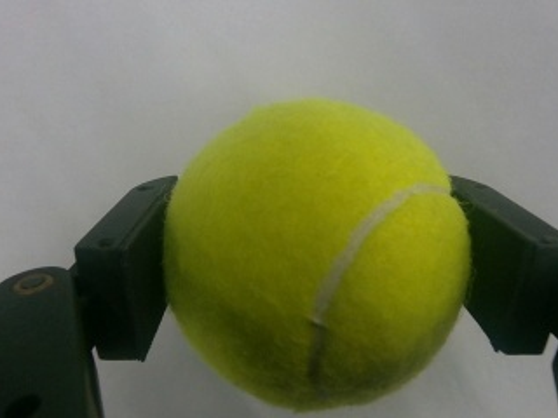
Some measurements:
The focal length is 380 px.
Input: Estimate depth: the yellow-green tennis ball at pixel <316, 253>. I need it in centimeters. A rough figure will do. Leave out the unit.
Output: 6
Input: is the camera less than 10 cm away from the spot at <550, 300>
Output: Yes
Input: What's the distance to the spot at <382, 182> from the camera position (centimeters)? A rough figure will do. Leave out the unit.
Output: 7
